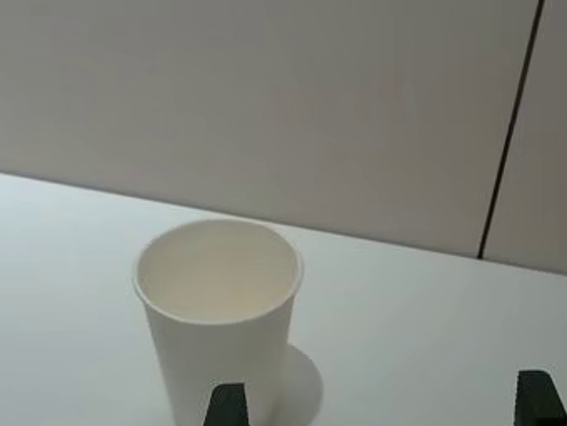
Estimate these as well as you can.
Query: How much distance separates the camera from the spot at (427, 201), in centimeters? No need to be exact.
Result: Approx. 52 centimeters
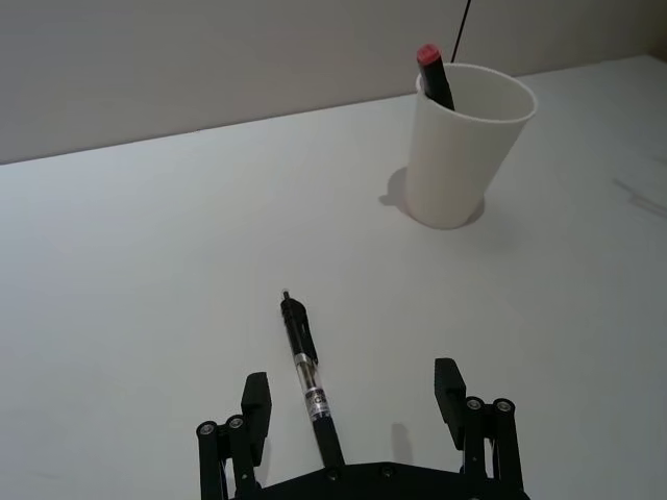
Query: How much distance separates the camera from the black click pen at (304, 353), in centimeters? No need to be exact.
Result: Approx. 27 centimeters
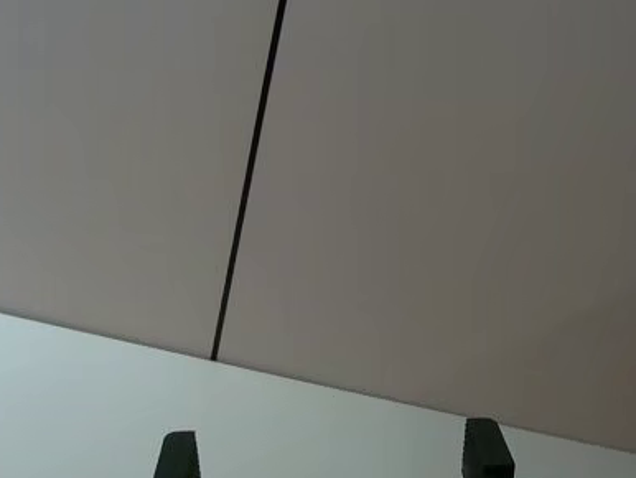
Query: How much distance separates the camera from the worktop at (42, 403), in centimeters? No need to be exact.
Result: Approx. 40 centimeters
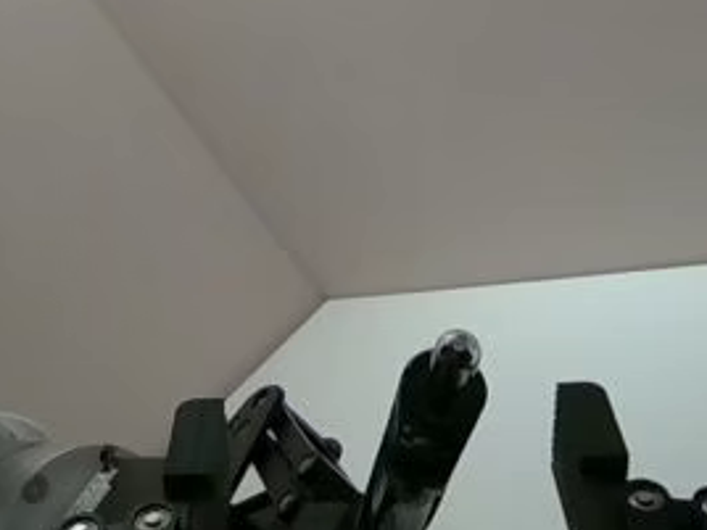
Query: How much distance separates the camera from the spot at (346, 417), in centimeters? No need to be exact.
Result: Approx. 82 centimeters
